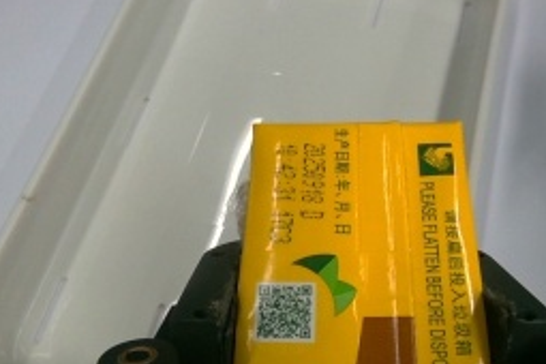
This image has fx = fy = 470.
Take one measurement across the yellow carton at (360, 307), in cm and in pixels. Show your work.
Physical size ≈ 4.2 cm
Edges: (240, 307), (480, 307)
Apparent size = 480 - 240 = 240 px
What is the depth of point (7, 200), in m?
0.26
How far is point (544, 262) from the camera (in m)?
0.23
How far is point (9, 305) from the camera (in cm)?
22.0
